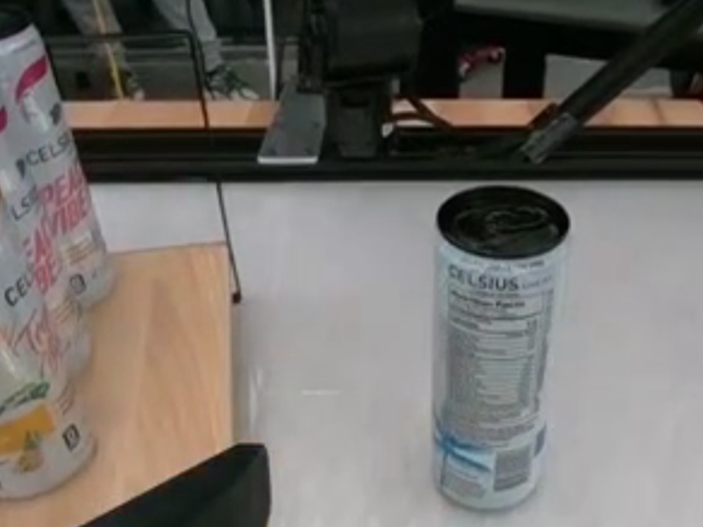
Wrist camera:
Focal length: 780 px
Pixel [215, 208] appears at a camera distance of 64.2 centimeters.
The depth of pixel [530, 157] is 65.0 centimeters.
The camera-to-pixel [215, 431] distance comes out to 37.9 centimeters.
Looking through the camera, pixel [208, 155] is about 69.5 centimeters away.
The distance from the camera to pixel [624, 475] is 39.1 centimeters.
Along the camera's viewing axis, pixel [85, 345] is 42.4 centimeters out.
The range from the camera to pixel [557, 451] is 40.9 centimeters.
